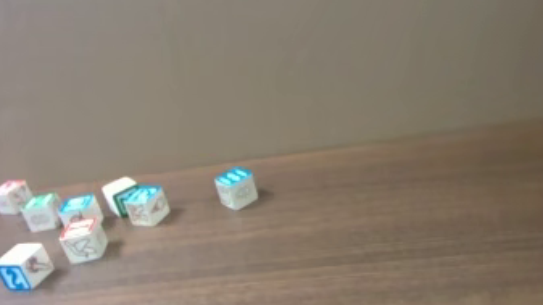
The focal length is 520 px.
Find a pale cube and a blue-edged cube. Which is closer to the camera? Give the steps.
Pale cube: at (23, 265), depth ≈ 45.8 cm
Blue-edged cube: at (145, 200), depth ≈ 52.8 cm
Depths: 45.8 < 52.8
Answer: pale cube
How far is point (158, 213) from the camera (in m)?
0.540
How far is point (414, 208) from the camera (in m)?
0.481
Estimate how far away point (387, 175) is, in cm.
54.9
